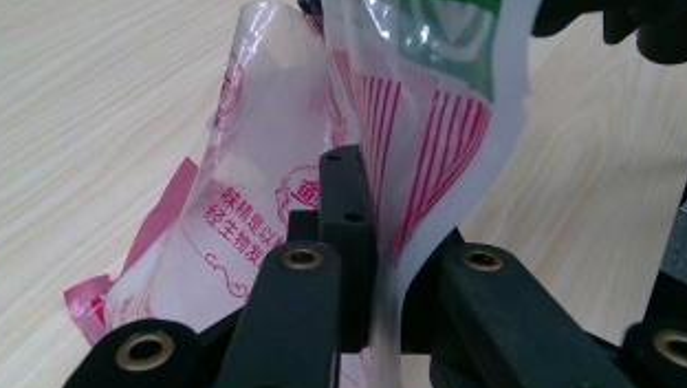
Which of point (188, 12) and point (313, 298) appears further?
point (188, 12)

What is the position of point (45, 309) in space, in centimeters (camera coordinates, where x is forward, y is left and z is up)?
(20.2, 12.9, -5.0)

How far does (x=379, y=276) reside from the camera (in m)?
0.087

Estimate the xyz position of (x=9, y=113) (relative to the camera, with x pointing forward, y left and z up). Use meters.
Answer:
(0.272, 0.195, 0.047)

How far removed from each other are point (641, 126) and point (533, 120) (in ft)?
0.232

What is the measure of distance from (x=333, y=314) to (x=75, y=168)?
0.776 ft

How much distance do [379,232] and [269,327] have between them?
3.1 cm

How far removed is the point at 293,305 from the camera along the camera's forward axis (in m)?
0.066

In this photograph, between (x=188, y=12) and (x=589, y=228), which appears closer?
(x=589, y=228)

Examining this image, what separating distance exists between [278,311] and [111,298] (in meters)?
0.166

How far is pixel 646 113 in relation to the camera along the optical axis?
1.041ft

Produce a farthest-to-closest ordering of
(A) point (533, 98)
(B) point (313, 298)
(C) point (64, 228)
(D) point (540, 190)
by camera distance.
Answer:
(A) point (533, 98)
(D) point (540, 190)
(C) point (64, 228)
(B) point (313, 298)

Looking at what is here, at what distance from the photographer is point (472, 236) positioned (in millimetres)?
244

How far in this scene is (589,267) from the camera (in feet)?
0.783

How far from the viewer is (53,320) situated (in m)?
0.200

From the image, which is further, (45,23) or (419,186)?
(45,23)

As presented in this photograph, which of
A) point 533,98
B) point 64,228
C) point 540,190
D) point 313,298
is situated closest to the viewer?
point 313,298

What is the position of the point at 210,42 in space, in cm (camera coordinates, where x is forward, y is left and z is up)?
(32.9, 9.3, 10.5)

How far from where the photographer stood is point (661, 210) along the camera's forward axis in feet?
0.872

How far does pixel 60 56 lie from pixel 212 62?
0.328 ft

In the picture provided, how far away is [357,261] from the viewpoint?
8.5 centimetres

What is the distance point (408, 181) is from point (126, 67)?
28.5cm

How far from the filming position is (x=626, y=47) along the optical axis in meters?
0.365
